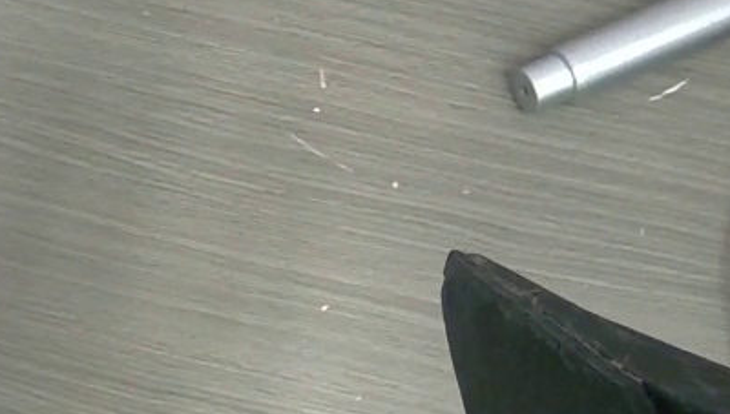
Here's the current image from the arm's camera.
Of the point at (156, 81) and the point at (568, 316), the shallower in depth is the point at (568, 316).
As the crow flies, the point at (568, 316) to the point at (561, 252) is 13 in.
By my estimate, the point at (230, 11) is 16 in from the camera.
The distance from the camera to the point at (604, 196) comes out to 17 in.
The z-distance from the camera to the point at (561, 252) is 17 in.
